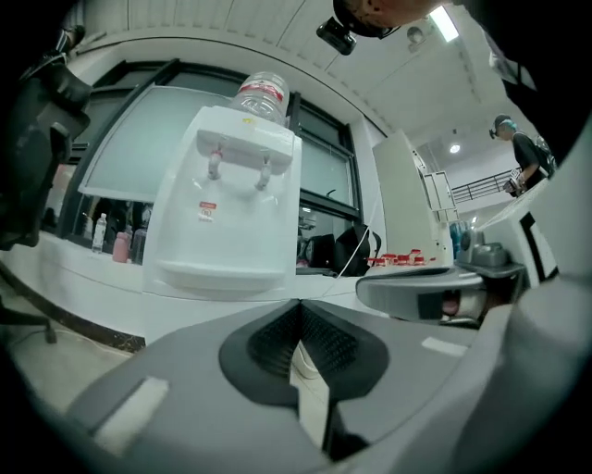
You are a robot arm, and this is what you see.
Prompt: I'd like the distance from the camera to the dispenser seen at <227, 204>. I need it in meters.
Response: Somewhere near 0.268 meters.

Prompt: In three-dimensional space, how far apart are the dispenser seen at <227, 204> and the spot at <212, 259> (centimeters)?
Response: That's roughly 11.6 centimeters.

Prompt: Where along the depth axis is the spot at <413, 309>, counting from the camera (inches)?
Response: I'd say 3.0 inches.

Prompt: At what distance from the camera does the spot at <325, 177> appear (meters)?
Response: I'd say 1.398 meters.

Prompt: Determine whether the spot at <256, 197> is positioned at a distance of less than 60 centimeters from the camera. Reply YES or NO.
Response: YES

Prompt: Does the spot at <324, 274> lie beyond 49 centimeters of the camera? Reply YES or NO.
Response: YES

